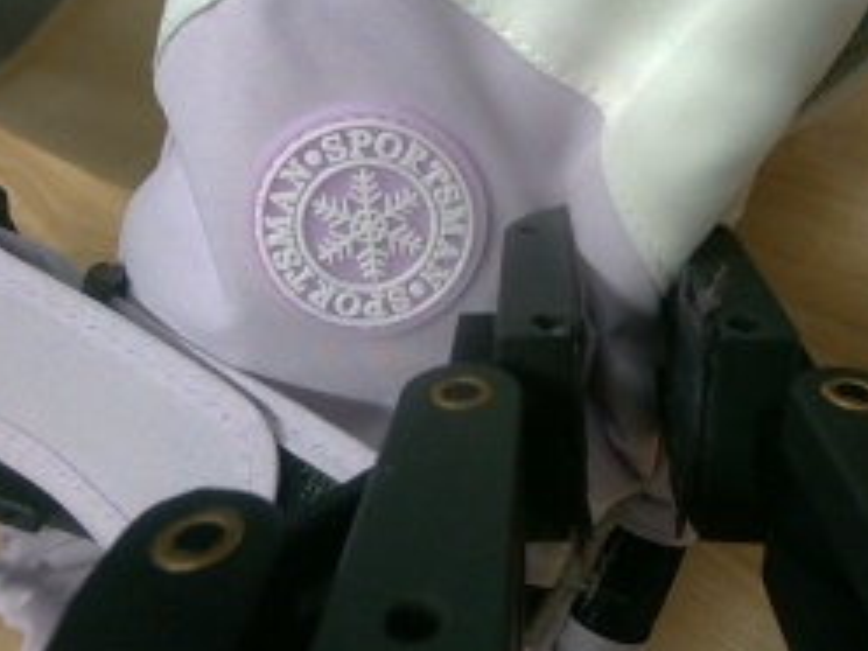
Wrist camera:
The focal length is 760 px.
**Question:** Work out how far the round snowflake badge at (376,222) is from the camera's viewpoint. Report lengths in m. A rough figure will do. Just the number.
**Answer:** 0.09

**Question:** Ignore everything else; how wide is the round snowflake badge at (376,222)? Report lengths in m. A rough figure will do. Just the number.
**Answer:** 0.03

